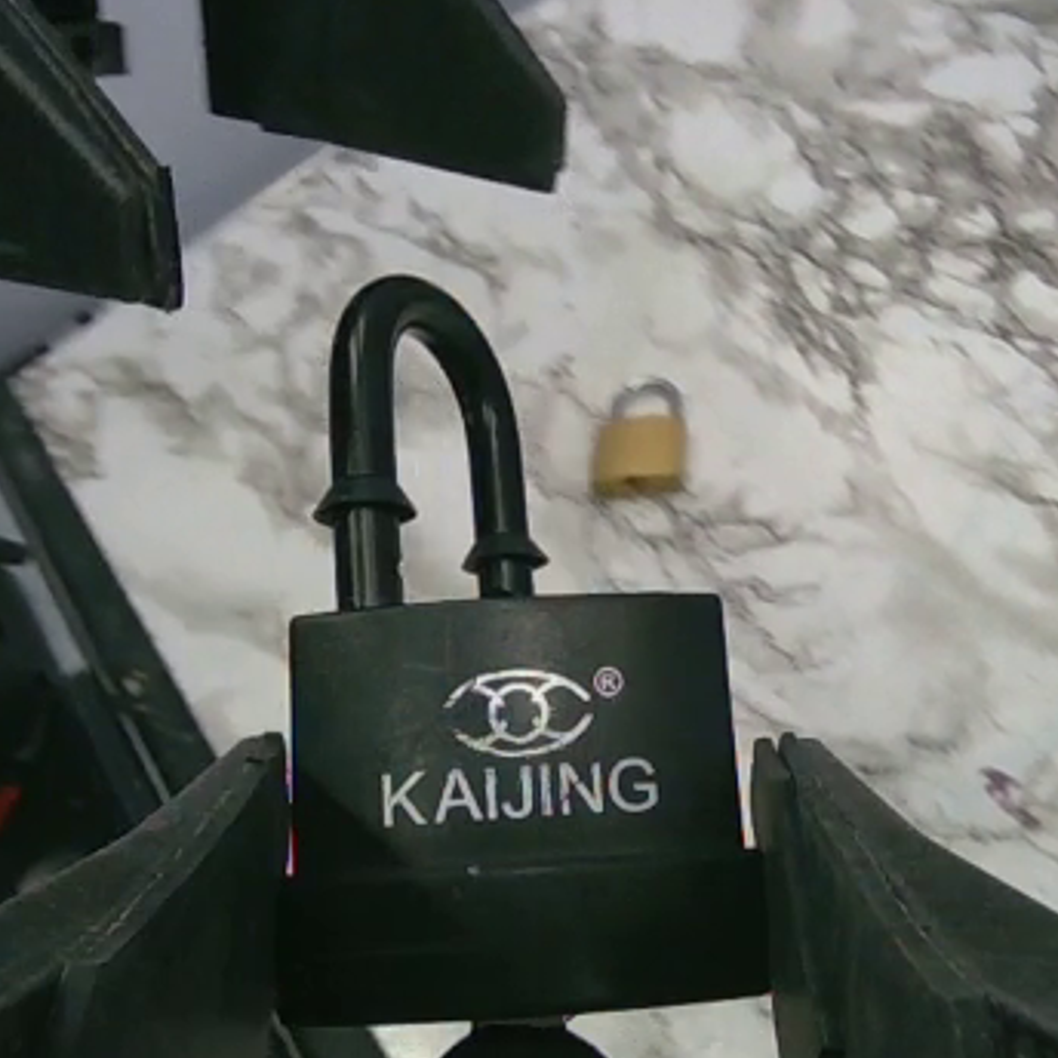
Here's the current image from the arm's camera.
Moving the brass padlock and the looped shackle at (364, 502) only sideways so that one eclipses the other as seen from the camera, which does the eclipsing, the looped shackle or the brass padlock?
the looped shackle

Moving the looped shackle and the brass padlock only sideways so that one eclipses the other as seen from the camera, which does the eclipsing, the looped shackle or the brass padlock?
the looped shackle

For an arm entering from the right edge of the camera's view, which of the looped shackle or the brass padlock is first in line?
the brass padlock

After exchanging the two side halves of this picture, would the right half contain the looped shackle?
yes

